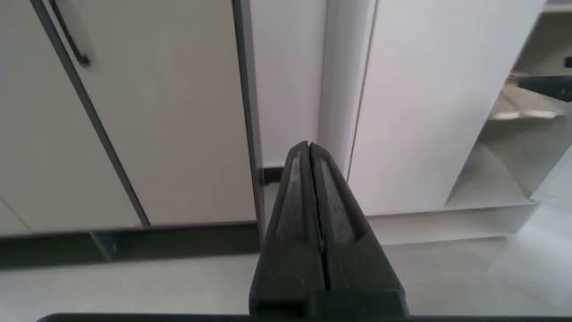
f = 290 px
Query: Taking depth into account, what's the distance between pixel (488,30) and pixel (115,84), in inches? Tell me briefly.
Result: Around 22.7 inches, point to point.
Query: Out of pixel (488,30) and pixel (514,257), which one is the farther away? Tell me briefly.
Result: I think pixel (514,257).
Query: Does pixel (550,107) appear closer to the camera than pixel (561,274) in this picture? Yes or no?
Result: yes
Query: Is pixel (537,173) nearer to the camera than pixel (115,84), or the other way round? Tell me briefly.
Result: It looks like pixel (115,84) is nearer.
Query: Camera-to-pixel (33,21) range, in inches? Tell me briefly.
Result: Around 15.1 inches.
